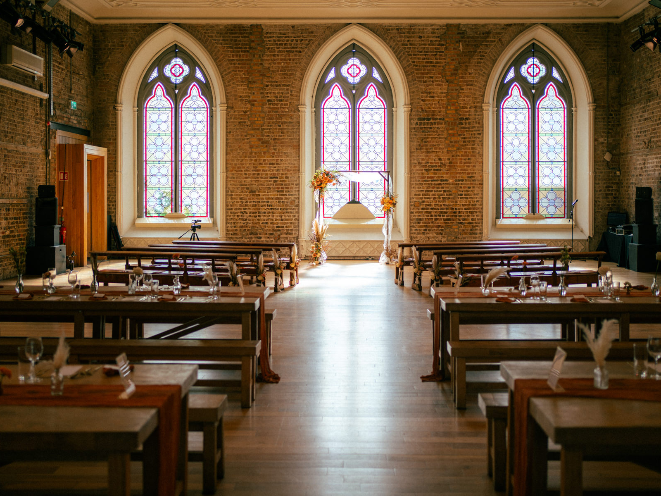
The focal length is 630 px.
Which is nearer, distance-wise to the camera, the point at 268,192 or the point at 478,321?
the point at 478,321

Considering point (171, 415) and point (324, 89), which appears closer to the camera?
point (171, 415)

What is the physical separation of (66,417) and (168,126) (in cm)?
1311

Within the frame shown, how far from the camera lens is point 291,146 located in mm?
13807

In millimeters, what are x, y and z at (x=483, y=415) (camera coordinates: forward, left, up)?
(3868, -938, -1027)

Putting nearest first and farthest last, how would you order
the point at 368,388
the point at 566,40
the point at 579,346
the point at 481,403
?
the point at 481,403 → the point at 579,346 → the point at 368,388 → the point at 566,40

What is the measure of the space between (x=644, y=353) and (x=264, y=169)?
1147 centimetres

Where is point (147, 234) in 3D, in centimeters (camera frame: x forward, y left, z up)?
(1408, 411, 29)

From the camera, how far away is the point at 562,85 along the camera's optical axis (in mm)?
14293

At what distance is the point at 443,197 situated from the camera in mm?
13853

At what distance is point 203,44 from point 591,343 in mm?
12889

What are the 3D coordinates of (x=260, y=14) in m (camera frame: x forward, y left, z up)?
(13.51, 1.50, 5.01)

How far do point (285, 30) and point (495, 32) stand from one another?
4.56 metres

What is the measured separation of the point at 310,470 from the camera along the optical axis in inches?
119

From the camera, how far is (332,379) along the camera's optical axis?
464 cm

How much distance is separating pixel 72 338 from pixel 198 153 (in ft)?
34.8

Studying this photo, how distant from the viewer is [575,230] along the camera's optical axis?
14.1 m

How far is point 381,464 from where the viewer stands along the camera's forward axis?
10.2 feet

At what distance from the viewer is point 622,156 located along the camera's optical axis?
1367cm

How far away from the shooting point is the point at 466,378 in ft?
15.6

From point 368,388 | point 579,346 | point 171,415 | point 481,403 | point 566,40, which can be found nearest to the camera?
point 171,415

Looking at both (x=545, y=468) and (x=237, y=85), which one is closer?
(x=545, y=468)

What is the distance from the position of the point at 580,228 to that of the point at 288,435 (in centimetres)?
1214
